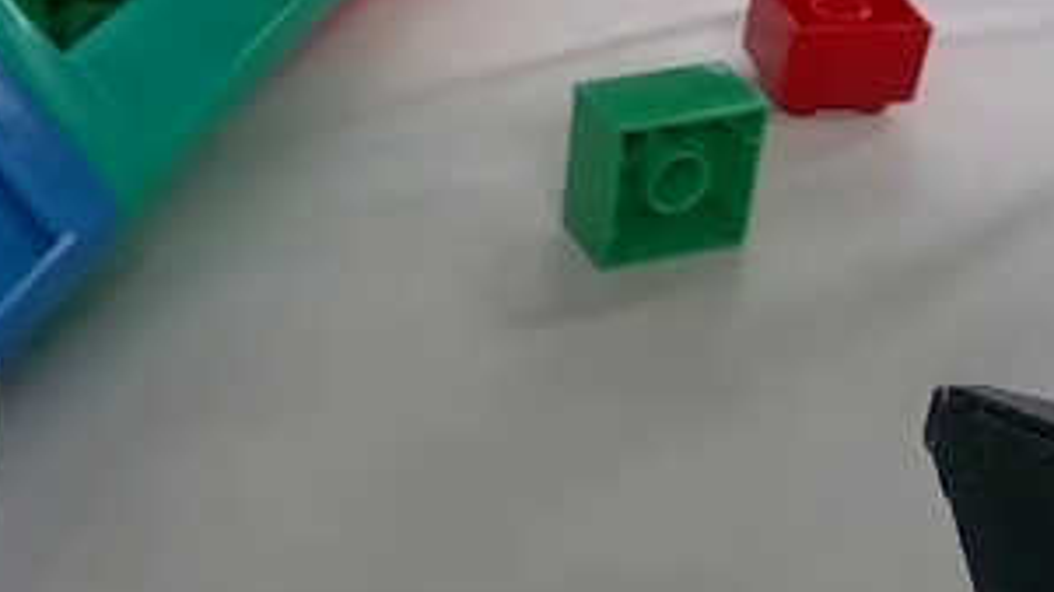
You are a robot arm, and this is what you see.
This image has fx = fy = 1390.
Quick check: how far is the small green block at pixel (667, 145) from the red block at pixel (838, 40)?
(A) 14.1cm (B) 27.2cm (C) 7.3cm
C
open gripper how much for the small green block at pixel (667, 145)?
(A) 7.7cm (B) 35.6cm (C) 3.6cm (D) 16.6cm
C
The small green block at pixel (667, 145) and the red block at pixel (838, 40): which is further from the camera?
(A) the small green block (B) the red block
B
